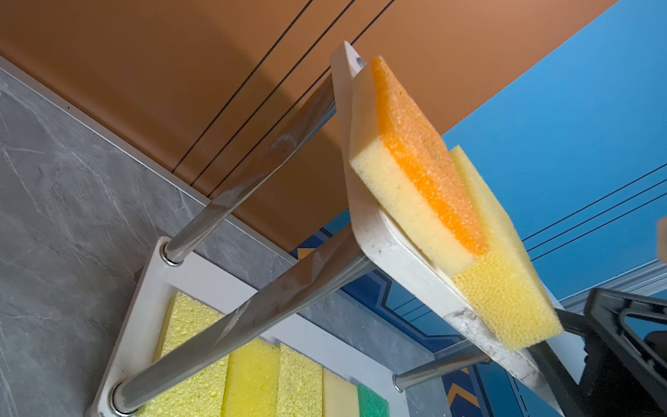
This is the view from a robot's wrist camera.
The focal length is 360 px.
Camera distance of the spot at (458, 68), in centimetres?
About 54.2 cm
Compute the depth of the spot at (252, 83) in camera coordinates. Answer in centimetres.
About 52.8 cm
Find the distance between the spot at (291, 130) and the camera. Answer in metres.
About 0.322 m
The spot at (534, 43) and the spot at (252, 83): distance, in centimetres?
About 38.2 cm
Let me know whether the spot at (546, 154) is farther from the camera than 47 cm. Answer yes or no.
Yes
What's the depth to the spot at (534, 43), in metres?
About 0.532 m
